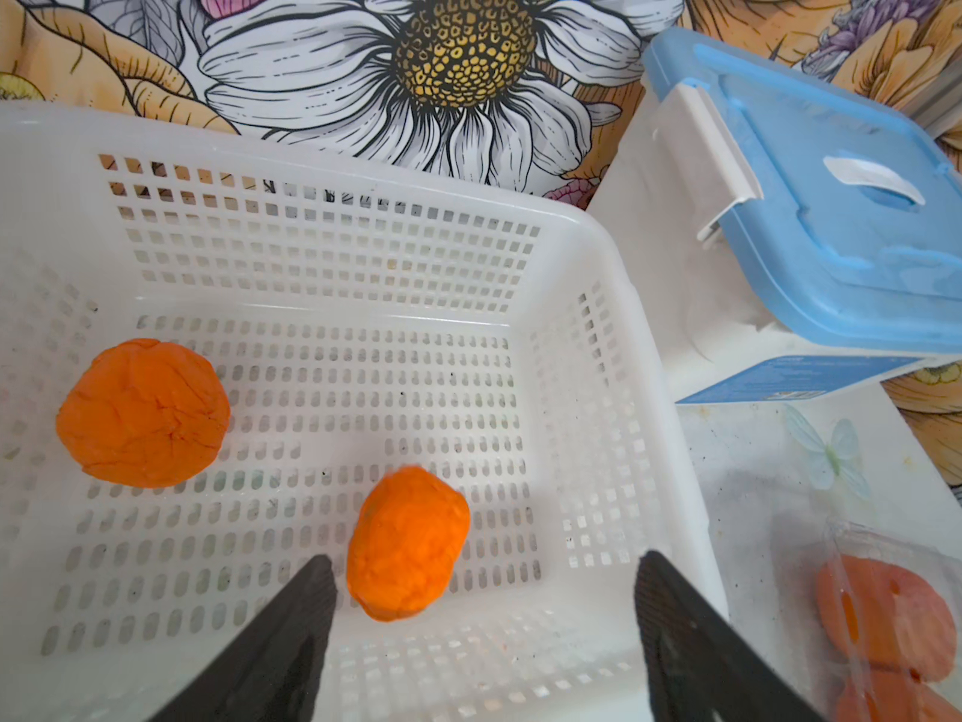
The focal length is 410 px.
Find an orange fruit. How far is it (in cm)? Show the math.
Pixel: (885, 618)
Edge pixels: (872, 664), (901, 567)
Size in the image = √((901 − 872)² + (664 − 567)²) = 101 px
True size ≈ 6.8 cm
Depth = focal length × true size / size in the image = 410 × 6.8 / 101 = 27.6 cm
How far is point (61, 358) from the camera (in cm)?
21.7
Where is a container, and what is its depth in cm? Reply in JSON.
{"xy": [825, 266], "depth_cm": 21.8}
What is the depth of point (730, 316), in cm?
23.5
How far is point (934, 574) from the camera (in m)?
0.315
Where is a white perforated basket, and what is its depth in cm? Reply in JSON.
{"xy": [413, 317], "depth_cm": 32.6}
